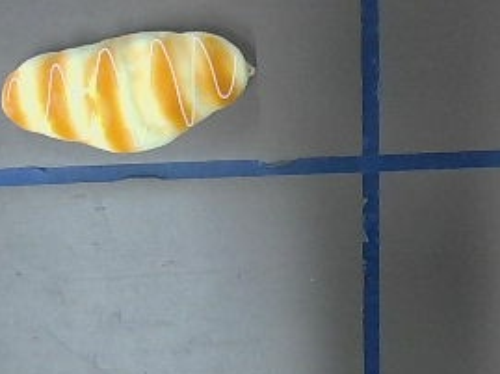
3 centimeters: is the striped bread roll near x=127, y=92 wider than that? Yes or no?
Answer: Yes.
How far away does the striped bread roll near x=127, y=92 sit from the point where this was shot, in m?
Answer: 0.461 meters.
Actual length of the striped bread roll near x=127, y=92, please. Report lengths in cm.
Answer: 13.8 centimeters.
